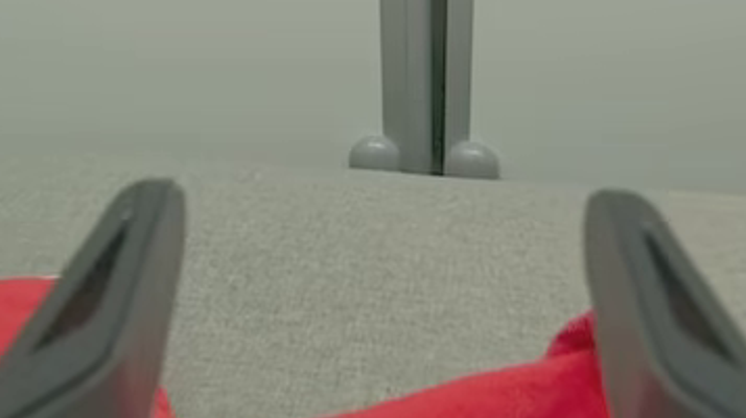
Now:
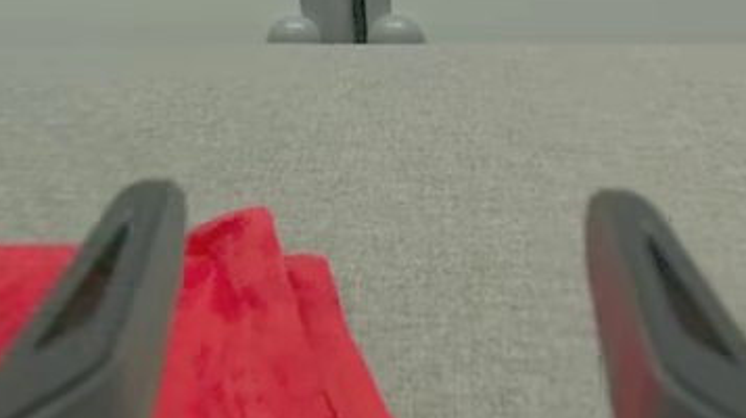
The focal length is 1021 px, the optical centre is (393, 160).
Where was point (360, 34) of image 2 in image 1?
[438, 159]
